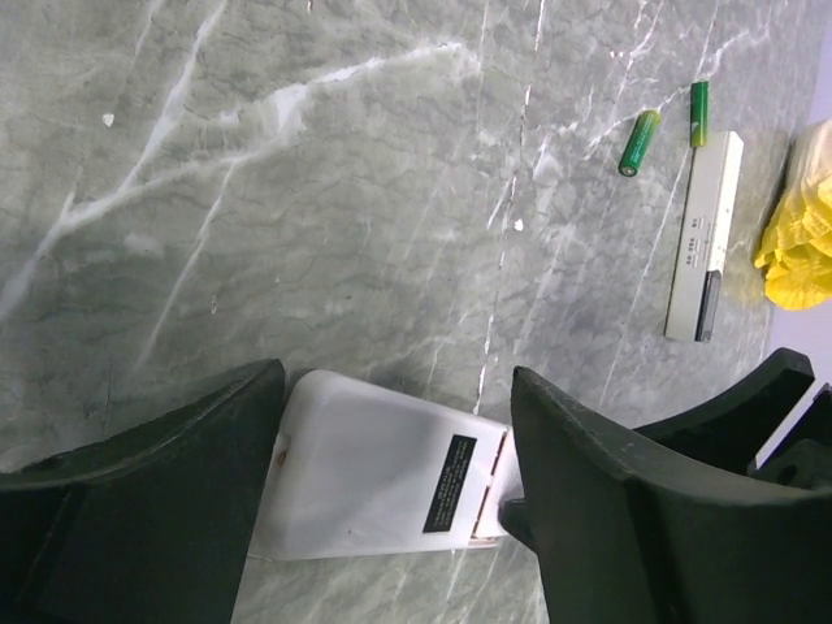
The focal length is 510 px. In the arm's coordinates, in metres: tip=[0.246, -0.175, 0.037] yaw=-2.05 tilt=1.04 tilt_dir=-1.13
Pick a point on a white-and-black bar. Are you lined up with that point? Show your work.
White-and-black bar: pixel (702, 234)
Spot straight below the gripper: (336, 360)
Offset right in the image ≈ 0.304 m
Offset up in the image ≈ 0.051 m
Image right, in the arm's axes = (cos(yaw), sin(yaw)) = (cos(-2.05), sin(-2.05)) = (-0.461, -0.887)
Image up, in the arm's axes = (-sin(yaw), cos(yaw)) = (0.887, -0.461)
Move = offset right × image right + offset up × image up = 0.304 × (-0.461, -0.887) + 0.051 × (0.887, -0.461) = (-0.095, -0.293) m
Goal = tip + move = (0.246, -0.175) + (-0.095, -0.293) = (0.151, -0.468) m
Length of the move = √((-0.095)² + (-0.293)²) = 0.308 m
Lined up (within 0.02 m)? 0.308 ≥ 0.02, so no
